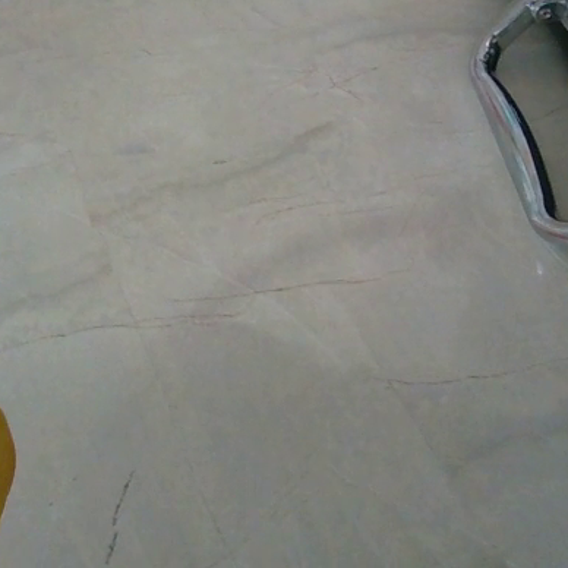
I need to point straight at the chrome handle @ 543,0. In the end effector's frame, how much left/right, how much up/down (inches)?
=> right by 3.7 / up by 2.0
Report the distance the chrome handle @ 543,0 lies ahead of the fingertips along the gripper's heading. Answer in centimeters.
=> 16.1
